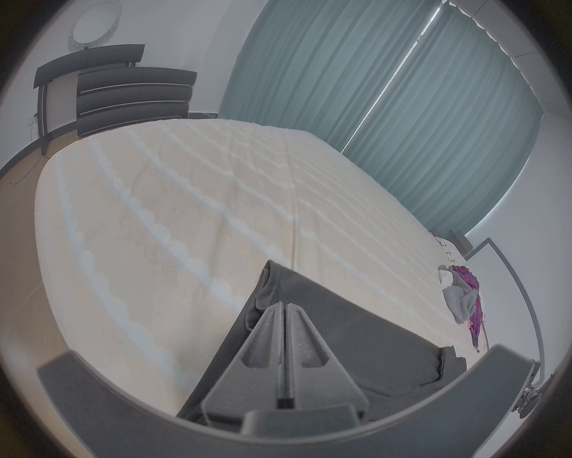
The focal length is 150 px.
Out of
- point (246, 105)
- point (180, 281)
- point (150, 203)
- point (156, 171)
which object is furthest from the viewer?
point (246, 105)

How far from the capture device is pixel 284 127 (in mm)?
1483

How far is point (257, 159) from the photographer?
1.126ft

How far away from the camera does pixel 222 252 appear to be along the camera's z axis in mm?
157

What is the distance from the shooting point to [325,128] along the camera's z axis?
1322 millimetres

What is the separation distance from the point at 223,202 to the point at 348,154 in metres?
1.518

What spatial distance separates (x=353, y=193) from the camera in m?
0.505

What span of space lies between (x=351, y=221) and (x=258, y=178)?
234 mm

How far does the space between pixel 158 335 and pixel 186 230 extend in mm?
107

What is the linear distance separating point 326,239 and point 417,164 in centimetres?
157.4

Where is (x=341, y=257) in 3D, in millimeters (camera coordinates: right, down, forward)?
(94, 46, 246)

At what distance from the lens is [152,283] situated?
10.4 centimetres

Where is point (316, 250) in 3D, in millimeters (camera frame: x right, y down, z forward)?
(47, 31, 229)

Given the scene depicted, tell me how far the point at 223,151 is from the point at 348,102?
58.00 inches

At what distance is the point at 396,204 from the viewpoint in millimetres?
882

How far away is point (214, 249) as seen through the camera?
0.154 meters

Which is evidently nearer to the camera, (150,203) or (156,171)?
(150,203)

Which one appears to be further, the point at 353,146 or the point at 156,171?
the point at 353,146

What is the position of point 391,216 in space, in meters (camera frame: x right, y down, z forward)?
(0.459, -0.056, 0.586)

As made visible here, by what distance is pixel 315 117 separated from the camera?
1.305m

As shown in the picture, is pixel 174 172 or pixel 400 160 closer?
pixel 174 172

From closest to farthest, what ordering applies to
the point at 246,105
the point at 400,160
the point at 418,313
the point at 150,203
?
1. the point at 150,203
2. the point at 418,313
3. the point at 400,160
4. the point at 246,105

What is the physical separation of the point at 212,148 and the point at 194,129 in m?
0.107
